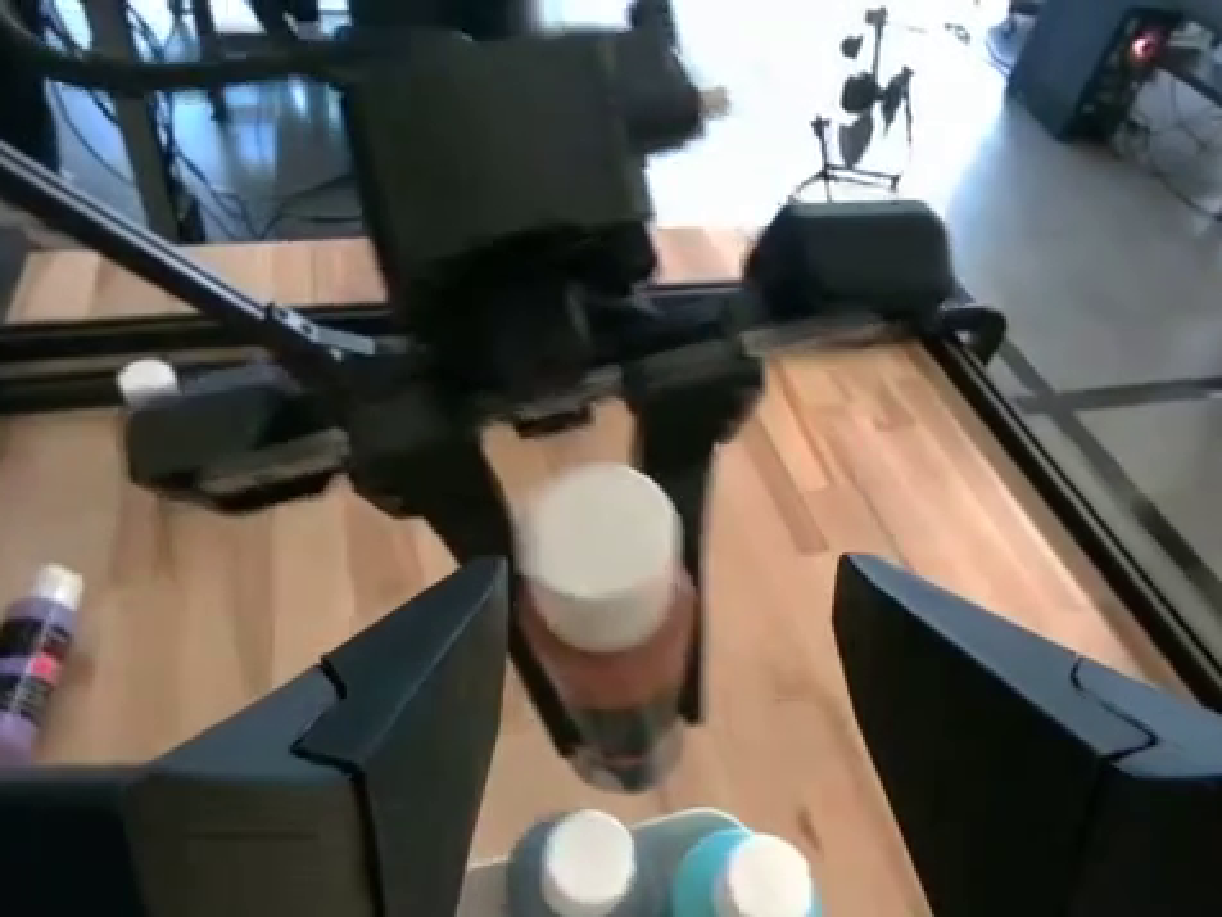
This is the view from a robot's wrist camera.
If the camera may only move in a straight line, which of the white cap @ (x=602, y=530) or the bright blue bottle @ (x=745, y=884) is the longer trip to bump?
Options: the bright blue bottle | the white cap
the bright blue bottle
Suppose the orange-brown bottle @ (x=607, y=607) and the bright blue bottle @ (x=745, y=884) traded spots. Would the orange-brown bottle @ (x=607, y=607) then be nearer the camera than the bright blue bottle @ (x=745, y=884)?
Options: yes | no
no
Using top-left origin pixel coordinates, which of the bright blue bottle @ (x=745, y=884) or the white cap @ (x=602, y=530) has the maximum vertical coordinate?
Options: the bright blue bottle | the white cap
the bright blue bottle
